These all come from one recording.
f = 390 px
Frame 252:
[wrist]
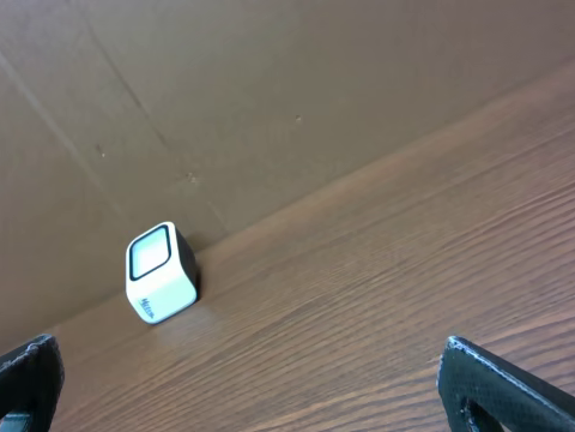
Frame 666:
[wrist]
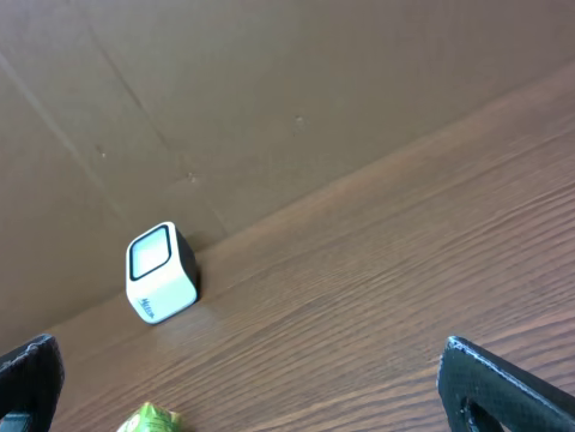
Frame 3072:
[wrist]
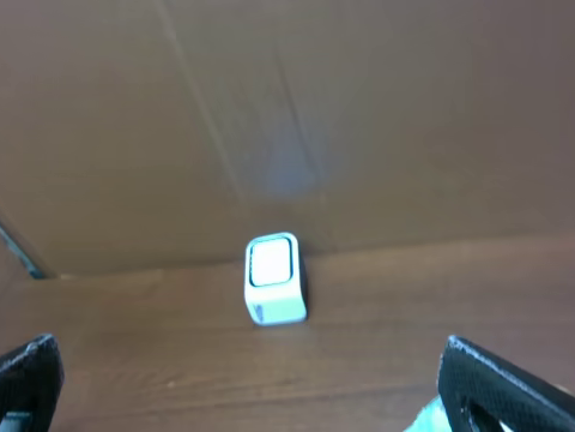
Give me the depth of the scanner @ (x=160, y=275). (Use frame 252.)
51.3 centimeters
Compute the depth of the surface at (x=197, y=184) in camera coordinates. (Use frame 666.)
63.0 centimeters
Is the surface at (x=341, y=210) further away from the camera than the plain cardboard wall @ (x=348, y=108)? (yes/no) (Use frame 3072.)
yes
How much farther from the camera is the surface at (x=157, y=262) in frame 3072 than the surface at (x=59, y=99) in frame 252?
29.8 centimeters
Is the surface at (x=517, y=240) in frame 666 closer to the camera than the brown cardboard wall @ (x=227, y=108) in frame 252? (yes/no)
yes
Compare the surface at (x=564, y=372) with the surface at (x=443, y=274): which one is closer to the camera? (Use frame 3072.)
the surface at (x=564, y=372)
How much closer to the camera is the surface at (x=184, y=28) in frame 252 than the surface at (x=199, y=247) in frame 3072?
27.4 centimeters
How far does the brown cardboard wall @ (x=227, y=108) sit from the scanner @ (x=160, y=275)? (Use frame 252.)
26.4 centimeters
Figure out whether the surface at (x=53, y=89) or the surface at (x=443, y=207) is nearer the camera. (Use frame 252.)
the surface at (x=443, y=207)
